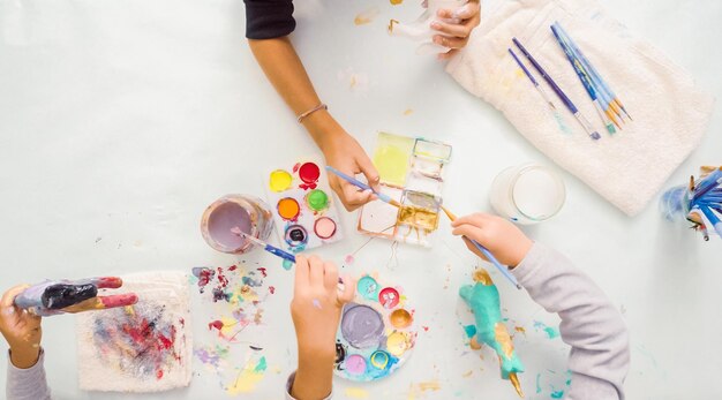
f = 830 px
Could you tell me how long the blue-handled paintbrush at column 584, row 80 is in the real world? Maybe 19 cm.
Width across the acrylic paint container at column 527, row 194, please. That'd be about 9 cm.
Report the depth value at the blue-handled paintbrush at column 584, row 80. Roughly 127 cm.
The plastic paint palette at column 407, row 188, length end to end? About 16 cm.
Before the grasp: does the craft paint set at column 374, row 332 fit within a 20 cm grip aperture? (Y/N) Y
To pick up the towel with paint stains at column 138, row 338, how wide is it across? About 17 cm, judging by the image.
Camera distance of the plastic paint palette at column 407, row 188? Estimated at 127 cm.
